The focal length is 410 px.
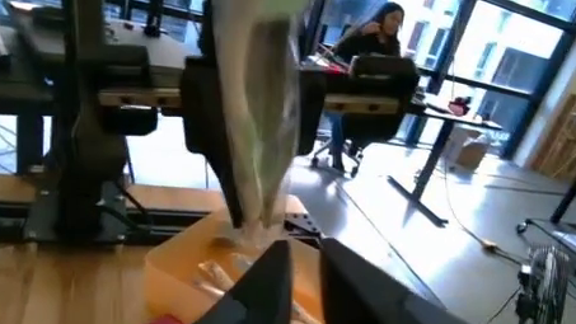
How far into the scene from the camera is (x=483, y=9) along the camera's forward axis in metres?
4.051

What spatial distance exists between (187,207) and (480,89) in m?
4.476

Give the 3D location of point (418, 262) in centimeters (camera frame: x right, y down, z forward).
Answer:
(80.0, 61.7, 252.1)

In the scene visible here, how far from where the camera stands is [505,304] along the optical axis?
2292 millimetres

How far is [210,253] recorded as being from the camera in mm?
587

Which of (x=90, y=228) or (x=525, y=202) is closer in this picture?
(x=90, y=228)

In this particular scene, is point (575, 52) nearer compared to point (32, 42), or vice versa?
point (32, 42)

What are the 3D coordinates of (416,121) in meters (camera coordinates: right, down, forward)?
(1.303, -0.410, 4.269)

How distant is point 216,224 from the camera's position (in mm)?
610

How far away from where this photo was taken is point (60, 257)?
50.7 centimetres

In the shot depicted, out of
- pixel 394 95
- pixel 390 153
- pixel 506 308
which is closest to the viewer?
pixel 394 95

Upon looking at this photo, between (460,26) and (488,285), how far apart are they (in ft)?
8.501

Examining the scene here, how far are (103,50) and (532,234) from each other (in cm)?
376.9

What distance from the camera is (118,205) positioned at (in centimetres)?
59.6

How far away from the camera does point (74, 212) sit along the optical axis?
1.727ft

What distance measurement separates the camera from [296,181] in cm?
319.8

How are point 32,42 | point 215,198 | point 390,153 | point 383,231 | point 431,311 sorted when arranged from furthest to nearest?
point 390,153
point 383,231
point 32,42
point 215,198
point 431,311

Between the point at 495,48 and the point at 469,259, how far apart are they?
2.579 m

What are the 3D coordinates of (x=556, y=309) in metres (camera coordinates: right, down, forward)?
(1.063, 0.587, 1.633)

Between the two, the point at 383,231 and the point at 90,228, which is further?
the point at 383,231

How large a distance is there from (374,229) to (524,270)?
1103 millimetres

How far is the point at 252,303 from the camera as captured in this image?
0.221 feet

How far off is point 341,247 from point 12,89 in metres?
0.934
